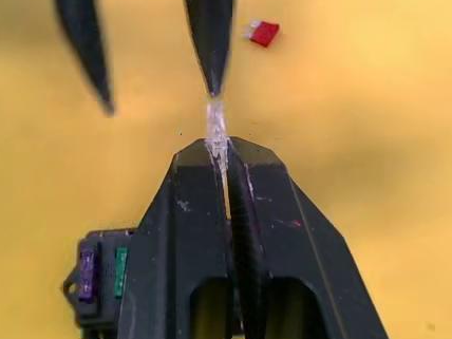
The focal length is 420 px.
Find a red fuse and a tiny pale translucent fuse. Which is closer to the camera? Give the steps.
Red fuse: at (263, 33), depth ≈ 25.1 cm
Tiny pale translucent fuse: at (213, 124), depth ≈ 10.0 cm
Comparison: 10.0 < 25.1
Closer to the camera: tiny pale translucent fuse
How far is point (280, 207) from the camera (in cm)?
6.9
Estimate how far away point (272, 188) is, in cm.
7.2
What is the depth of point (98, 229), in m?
0.201
